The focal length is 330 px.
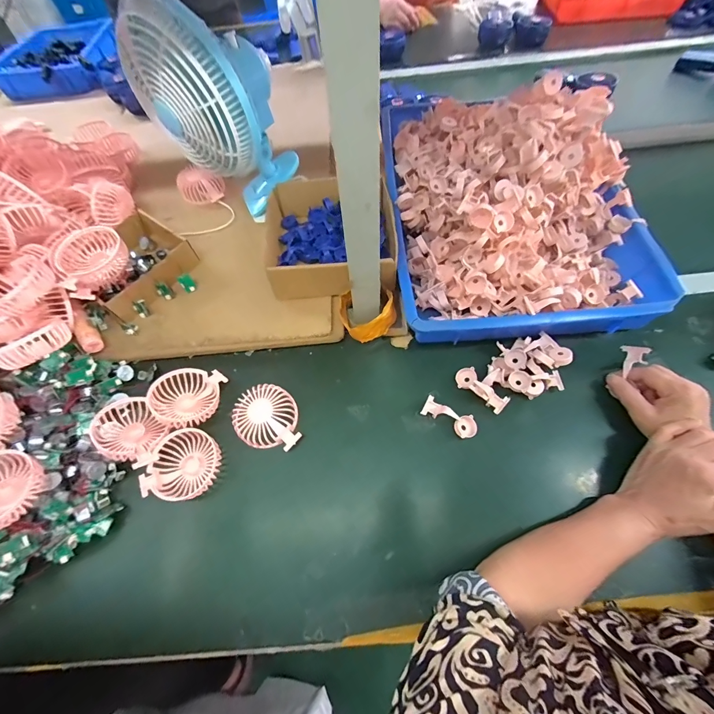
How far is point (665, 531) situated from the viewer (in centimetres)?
34.6

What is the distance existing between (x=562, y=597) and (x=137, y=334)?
2.106ft

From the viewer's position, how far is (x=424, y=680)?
0.745 ft

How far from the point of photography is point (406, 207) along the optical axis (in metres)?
0.544

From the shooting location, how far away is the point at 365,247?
371 millimetres

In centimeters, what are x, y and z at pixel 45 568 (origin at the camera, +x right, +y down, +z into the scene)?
(-38.7, 26.3, 41.1)

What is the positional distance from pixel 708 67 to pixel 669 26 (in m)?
0.314

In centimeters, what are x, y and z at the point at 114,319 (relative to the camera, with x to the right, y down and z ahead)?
(-38.3, -6.0, 52.3)

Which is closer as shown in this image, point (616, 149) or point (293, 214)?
point (616, 149)

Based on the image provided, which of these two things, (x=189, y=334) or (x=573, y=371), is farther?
(x=189, y=334)

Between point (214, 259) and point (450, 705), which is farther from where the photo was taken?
point (214, 259)

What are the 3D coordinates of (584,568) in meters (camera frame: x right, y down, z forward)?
(0.225, 0.209, 0.328)

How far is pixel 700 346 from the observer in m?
0.461

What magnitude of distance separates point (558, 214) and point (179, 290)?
0.614 m

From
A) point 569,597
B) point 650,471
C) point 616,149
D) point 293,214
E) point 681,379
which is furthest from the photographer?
point 293,214

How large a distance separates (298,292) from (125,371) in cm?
29.2

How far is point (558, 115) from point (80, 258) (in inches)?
28.45

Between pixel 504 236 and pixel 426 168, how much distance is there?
0.654ft

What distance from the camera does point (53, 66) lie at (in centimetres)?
83.2

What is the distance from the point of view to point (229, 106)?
41.9cm

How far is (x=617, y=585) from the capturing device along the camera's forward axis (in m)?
0.390

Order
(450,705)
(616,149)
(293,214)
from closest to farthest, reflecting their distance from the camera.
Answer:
(450,705) → (616,149) → (293,214)

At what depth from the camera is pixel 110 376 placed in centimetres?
50.4
